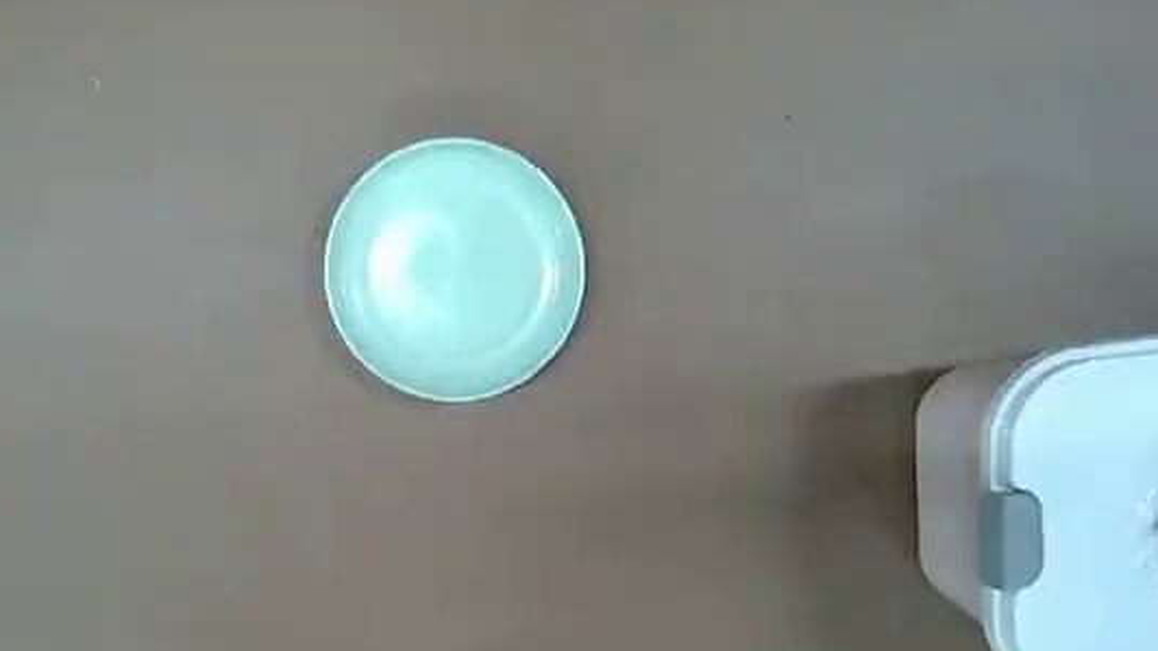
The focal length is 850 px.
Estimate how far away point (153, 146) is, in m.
0.654
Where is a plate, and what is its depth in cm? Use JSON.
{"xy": [456, 271], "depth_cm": 65.8}
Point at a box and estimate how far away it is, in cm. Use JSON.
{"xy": [1056, 512], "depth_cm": 55.2}
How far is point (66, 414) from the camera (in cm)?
67.7
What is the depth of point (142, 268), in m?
0.665
